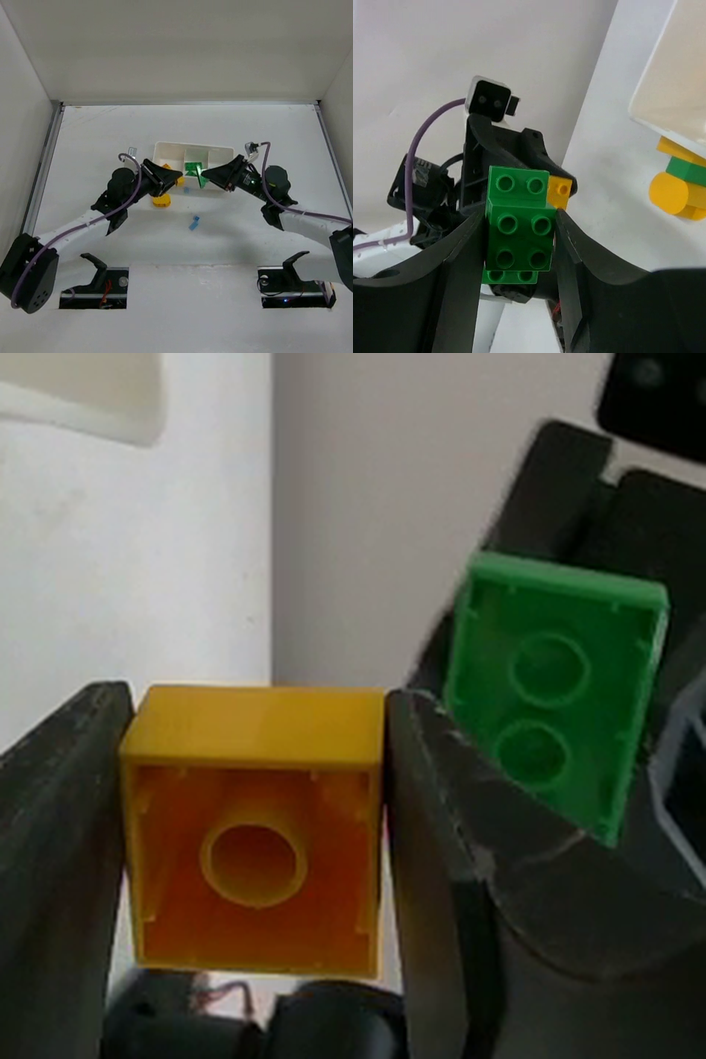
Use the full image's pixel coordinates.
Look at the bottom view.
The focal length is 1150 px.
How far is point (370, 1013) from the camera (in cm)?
51.5
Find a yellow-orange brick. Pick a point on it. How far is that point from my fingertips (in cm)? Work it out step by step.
Where the fingertips would meet: at (274, 711), depth ~ 14.9 cm
Yellow-orange brick: at (253, 872), depth ~ 13.8 cm
Forward = object depth - fingertip depth = 13.8 - 14.9 = -1.1 cm
Right of the fingertips ~ -0.2 cm
Down from the fingertips ~ 1.8 cm
Distance = sqrt(forward**2 + right**2 + down**2) = sqrt((-1.1)**2 + (-0.2)**2 + 1.8**2) = 2.1 cm
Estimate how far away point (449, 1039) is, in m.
0.08
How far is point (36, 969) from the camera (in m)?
0.09
